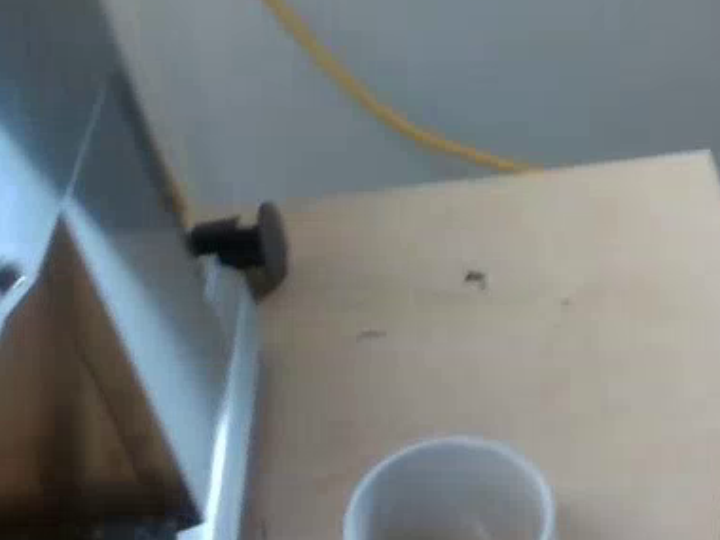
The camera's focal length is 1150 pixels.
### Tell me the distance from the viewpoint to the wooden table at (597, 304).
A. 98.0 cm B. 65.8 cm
B

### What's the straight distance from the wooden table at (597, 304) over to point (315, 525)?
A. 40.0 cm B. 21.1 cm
B

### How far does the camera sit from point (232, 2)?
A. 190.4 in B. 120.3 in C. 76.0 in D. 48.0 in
D

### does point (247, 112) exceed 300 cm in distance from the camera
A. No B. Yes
A

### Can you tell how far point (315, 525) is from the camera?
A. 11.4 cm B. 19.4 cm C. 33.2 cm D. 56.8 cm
D

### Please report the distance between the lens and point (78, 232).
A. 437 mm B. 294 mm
A

